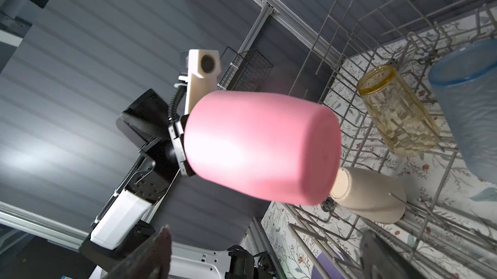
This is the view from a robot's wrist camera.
Turn the picture a full 360 degrees. Is the pink cup located at [259, 150] now to the left or right of the amber cup located at [396, 112]? Answer: Left.
A curtain drawn across the picture starting from the left side would cover which first, the pink cup located at [259, 150] or the amber cup located at [396, 112]? Answer: The pink cup.
